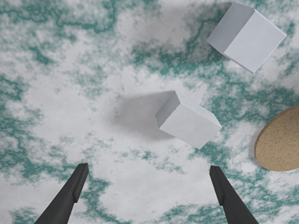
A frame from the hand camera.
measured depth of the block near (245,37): 160 mm.
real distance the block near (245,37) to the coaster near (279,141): 161 mm.
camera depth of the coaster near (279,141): 265 mm.
